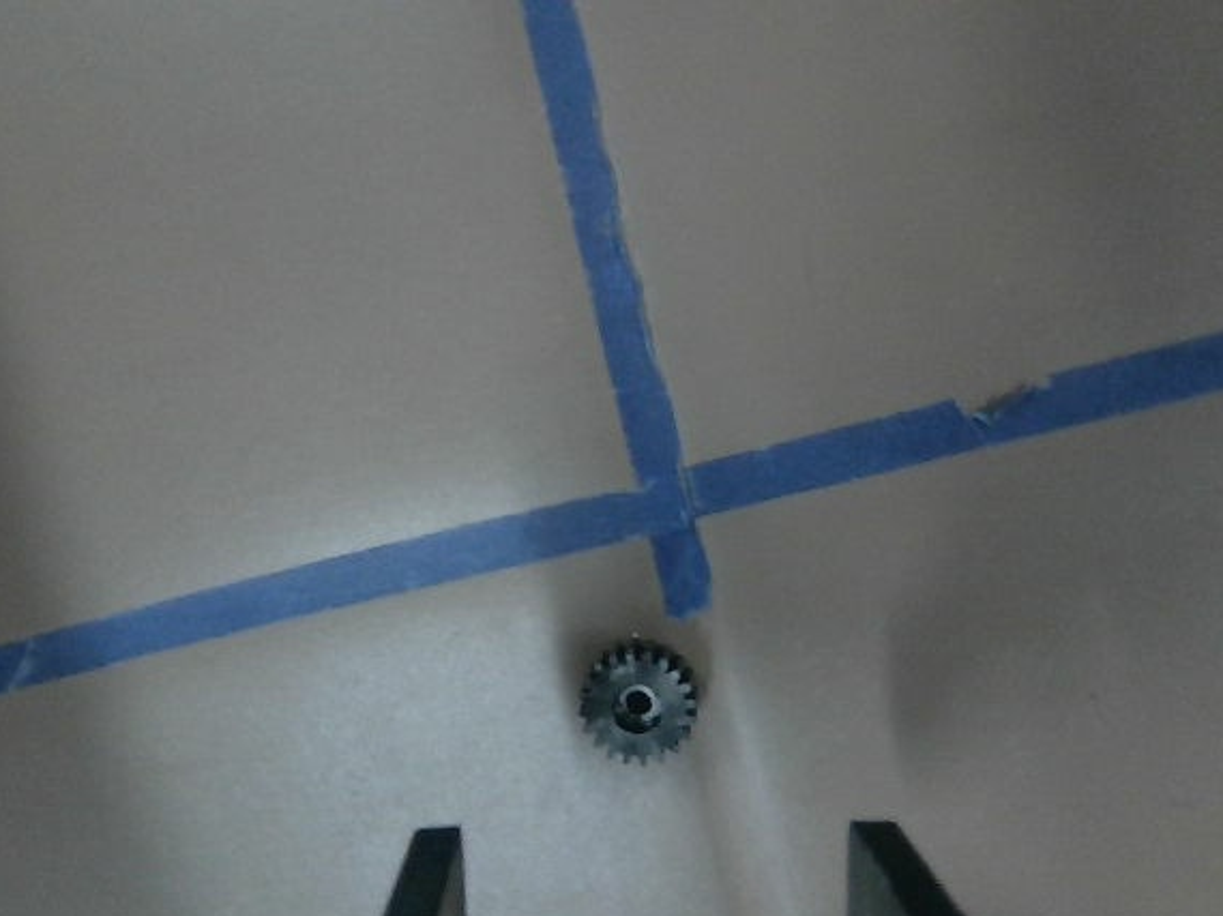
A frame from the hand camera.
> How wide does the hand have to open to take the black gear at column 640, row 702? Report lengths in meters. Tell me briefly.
The real-world width of the black gear at column 640, row 702 is close to 0.022 m.
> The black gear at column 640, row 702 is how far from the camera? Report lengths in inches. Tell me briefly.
From the lens, the black gear at column 640, row 702 is about 7.5 in away.
